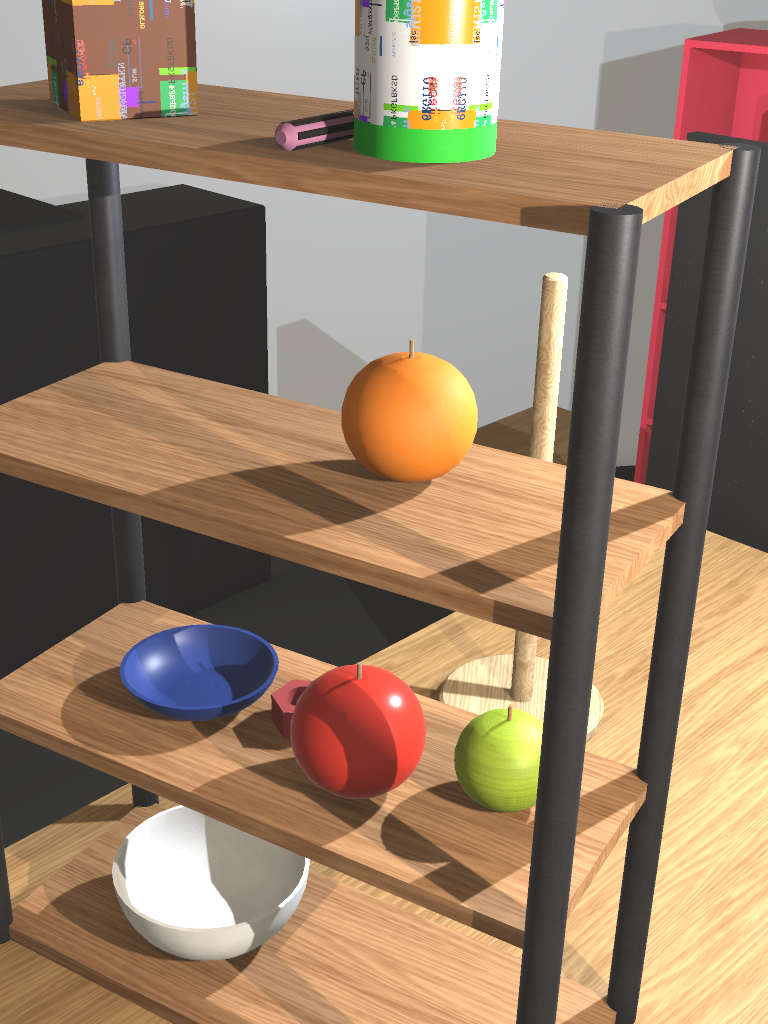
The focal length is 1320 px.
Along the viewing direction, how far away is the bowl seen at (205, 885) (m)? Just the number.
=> 0.998
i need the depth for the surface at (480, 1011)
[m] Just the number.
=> 0.902
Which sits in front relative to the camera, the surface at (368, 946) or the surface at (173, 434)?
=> surface at (173, 434)
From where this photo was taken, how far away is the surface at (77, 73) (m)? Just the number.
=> 0.670
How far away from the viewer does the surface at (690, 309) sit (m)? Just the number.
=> 1.529
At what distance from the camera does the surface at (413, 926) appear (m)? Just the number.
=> 0.973
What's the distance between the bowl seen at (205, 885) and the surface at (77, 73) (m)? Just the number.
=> 0.601
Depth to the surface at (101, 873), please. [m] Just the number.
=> 1.016
